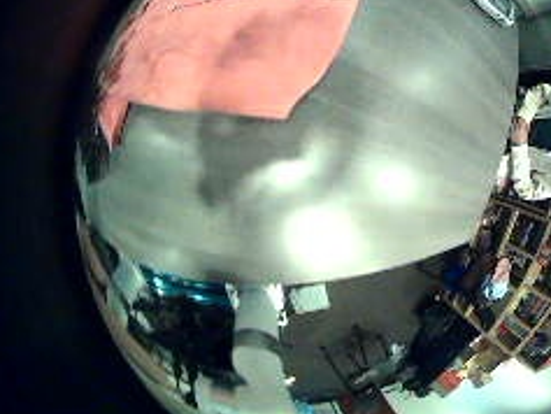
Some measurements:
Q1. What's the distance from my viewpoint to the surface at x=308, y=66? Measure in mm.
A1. Approximately 199 mm.

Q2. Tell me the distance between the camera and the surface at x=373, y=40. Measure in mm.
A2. Approximately 169 mm.

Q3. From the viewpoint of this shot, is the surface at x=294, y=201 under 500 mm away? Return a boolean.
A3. True

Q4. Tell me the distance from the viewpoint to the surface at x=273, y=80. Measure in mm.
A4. Approximately 213 mm.

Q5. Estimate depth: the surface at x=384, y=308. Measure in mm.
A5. Approximately 1400 mm.

